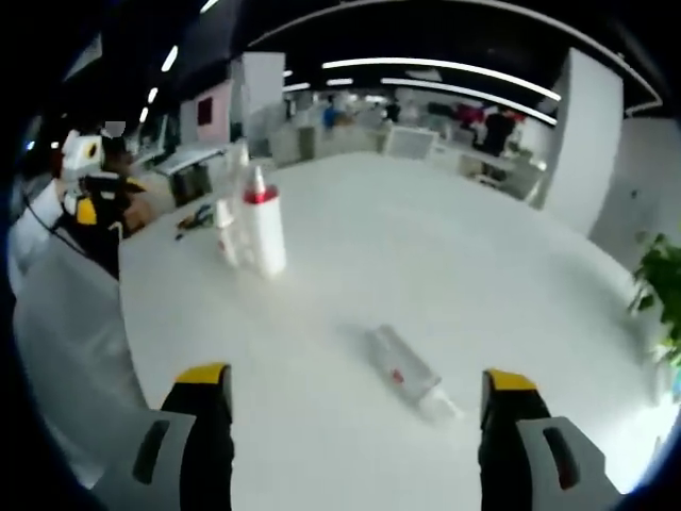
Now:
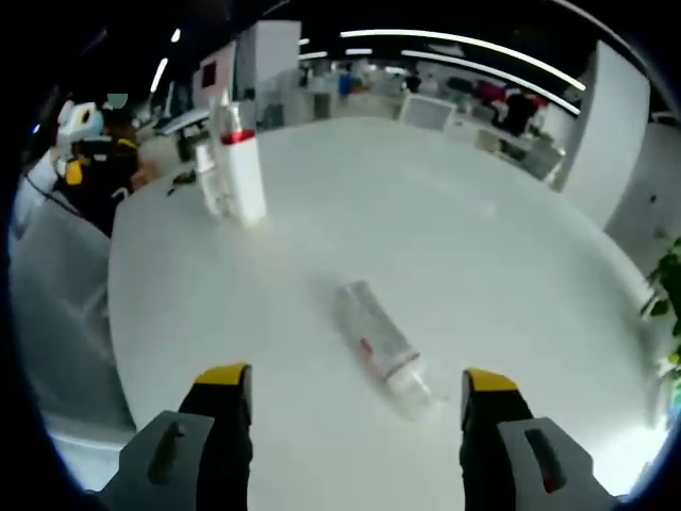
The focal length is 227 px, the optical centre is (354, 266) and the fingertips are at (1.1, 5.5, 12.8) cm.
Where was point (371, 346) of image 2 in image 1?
[403, 376]
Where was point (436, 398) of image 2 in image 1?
[460, 409]
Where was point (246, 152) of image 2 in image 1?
[269, 212]
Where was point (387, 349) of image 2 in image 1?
[417, 377]
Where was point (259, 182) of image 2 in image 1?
[280, 239]
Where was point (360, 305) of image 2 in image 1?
[388, 345]
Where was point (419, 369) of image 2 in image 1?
[443, 389]
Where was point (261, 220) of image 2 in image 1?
[282, 274]
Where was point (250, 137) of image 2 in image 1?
[273, 197]
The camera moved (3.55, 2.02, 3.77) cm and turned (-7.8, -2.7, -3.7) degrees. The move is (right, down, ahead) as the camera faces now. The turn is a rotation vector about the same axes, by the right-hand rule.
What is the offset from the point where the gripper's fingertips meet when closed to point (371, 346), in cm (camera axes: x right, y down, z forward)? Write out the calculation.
Same point in image 1: (403, 376)
Lens distortion: too large to triangulate
Depth by eye ≈ 16.1 cm
Right of the camera ≈ 1.3 cm
Down from the camera ≈ 6.0 cm
Offset = (right, down, depth) − fingertips = (1.3, 6.0, 16.1) − (1.1, 5.5, 12.8) = (0.2, 0.5, 3.3) cm
Between the fingers? no
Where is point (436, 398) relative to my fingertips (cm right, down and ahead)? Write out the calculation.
Same point in image 1: (460, 409)
Lens distortion: too large to triangulate
Depth by eye ≈ 14.1 cm
Right of the camera ≈ 6.2 cm
Down from the camera ≈ 9.9 cm
Offset = (right, down, depth) − fingertips = (6.2, 9.9, 14.1) − (1.1, 5.5, 12.8) = (5.1, 4.4, 1.3) cm
Between the fingers? no
